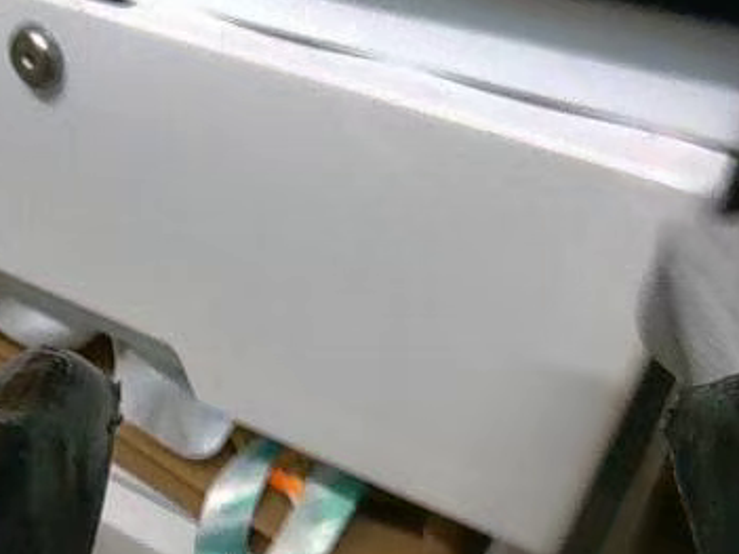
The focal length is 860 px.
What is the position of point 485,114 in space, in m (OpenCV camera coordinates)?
(0.030, -0.041, 0.226)

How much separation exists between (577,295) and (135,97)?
0.15 metres

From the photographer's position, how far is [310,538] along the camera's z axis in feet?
1.20

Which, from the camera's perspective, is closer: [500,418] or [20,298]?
[500,418]

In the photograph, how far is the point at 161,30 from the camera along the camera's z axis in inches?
9.98

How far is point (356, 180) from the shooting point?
0.816 ft

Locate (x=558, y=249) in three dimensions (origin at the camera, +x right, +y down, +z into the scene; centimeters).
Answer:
(5.0, -0.7, 23.3)

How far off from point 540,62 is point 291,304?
0.11 metres

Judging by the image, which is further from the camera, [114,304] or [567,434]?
[114,304]

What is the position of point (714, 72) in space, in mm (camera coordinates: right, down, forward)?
(85, -50, 219)

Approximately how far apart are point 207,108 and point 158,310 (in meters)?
0.09

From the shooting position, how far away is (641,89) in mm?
228

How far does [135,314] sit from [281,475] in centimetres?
11.0

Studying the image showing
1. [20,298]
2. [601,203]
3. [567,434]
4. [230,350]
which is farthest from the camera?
[20,298]

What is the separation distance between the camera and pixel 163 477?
1.341 ft

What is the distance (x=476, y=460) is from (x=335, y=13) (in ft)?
0.48

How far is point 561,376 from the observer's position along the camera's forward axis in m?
0.25

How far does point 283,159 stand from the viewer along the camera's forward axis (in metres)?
0.26

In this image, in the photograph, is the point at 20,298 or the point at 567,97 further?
the point at 20,298

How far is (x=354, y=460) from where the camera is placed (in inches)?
12.19

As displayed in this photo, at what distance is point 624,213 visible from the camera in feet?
0.72

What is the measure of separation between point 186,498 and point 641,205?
0.28 m

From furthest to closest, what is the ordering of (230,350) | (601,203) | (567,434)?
(230,350) > (567,434) > (601,203)
